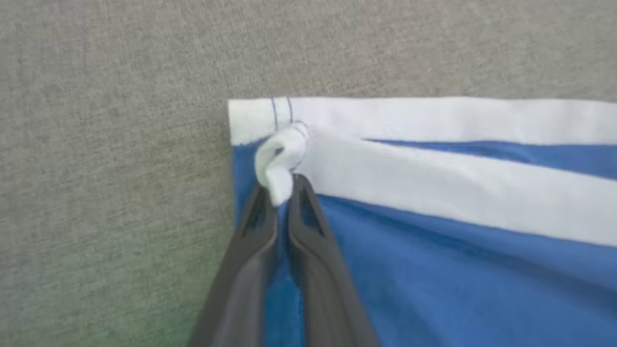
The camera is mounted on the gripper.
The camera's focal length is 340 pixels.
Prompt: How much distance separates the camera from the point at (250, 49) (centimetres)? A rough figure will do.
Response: 11

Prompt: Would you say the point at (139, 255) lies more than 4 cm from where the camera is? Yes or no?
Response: Yes.

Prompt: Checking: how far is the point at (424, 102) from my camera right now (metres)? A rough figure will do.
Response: 0.12

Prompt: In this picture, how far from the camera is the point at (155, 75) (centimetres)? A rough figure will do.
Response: 10

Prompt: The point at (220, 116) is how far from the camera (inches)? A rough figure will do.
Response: 4

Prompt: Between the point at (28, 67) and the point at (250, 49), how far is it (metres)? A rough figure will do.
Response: 0.07

